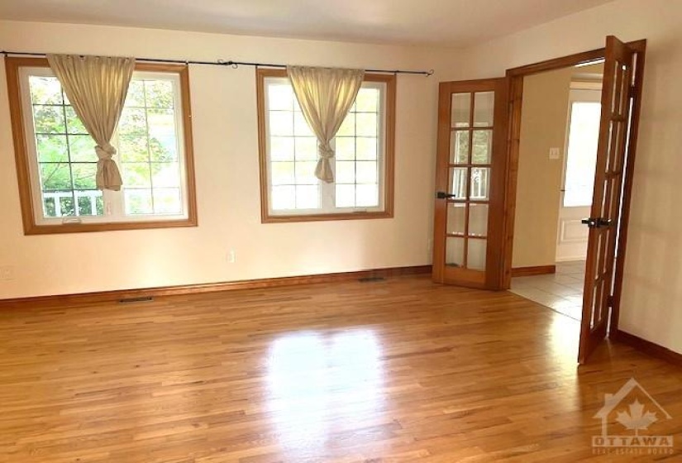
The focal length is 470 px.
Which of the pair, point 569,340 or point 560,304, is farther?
point 560,304

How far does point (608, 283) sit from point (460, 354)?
1.28 metres

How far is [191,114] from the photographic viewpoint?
14.6 feet

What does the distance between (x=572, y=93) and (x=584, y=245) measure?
1.97 meters

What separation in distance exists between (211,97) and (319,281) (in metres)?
2.19

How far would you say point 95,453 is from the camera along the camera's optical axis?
222cm

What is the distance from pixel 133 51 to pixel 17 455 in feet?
11.2

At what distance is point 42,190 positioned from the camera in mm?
4262

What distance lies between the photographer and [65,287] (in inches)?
174

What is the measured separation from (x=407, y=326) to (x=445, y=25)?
2.68 metres

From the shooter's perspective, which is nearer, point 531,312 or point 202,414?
point 202,414

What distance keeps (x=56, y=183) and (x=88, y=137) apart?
0.51 m

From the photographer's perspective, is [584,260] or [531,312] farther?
[584,260]

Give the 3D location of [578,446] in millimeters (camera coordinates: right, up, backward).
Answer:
(1159, -1048, -2275)

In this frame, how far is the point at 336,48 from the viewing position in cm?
479

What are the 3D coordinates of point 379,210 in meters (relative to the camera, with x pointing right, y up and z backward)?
(0.43, 0.24, -5.25)

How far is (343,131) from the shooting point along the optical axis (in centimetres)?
499

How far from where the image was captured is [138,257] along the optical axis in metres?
4.54

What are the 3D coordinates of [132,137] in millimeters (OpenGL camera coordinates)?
(-1965, 885, -4395)

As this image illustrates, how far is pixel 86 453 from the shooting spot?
2221mm

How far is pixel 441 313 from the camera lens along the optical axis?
4.15 meters

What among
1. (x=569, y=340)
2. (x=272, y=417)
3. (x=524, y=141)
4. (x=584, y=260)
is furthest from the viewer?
(x=584, y=260)

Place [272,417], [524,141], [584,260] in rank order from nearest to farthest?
[272,417] → [524,141] → [584,260]
